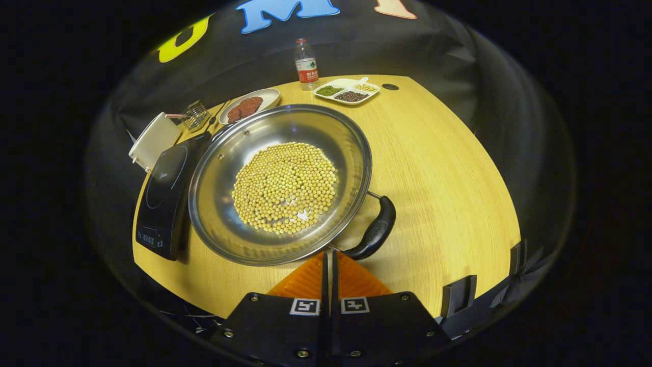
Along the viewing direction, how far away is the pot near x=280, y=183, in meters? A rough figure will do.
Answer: ~0.24 meters
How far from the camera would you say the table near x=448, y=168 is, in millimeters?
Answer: ~230 millimeters
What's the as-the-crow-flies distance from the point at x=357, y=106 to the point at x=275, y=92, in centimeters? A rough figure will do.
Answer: ~27 centimeters
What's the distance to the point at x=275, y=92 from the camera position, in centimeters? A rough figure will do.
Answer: ~42 centimeters
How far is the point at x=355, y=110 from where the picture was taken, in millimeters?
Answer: ~343 millimeters
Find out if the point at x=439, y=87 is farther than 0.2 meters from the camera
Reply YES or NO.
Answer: YES
